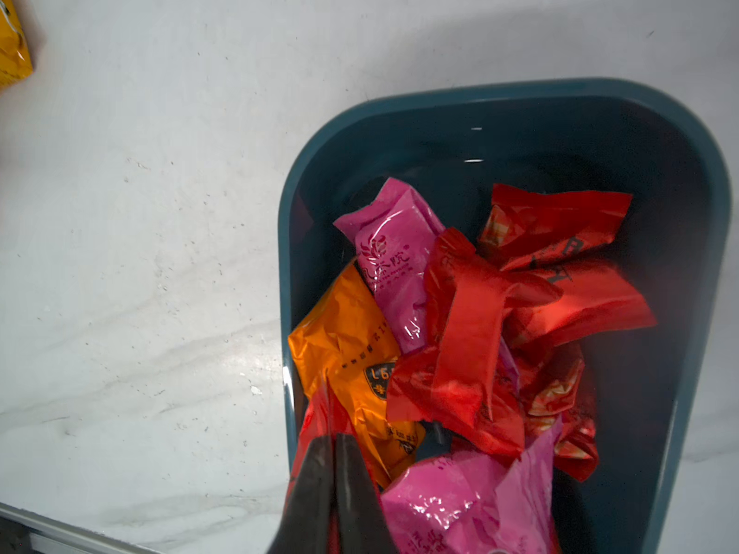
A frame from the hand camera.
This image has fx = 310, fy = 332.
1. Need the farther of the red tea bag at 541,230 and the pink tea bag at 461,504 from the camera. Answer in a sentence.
Of the red tea bag at 541,230 and the pink tea bag at 461,504, the one farther from the camera is the red tea bag.
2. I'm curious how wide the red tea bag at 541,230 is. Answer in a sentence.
In reality, the red tea bag at 541,230 is 3.1 centimeters wide.
